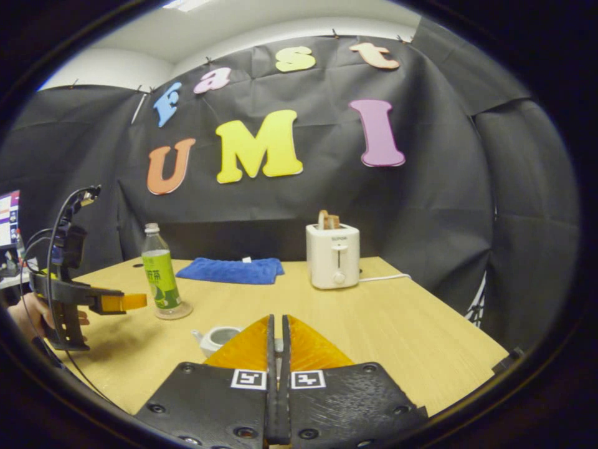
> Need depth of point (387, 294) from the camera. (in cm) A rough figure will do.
Around 43 centimetres.
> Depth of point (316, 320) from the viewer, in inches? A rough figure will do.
Roughly 13 inches from the viewpoint.
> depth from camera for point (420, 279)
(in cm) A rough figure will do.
Around 69 centimetres.
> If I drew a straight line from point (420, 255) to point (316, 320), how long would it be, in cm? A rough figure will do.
About 56 centimetres, straight-line.
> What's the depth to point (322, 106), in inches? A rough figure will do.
Looks like 28 inches.
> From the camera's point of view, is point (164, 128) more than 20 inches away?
Yes
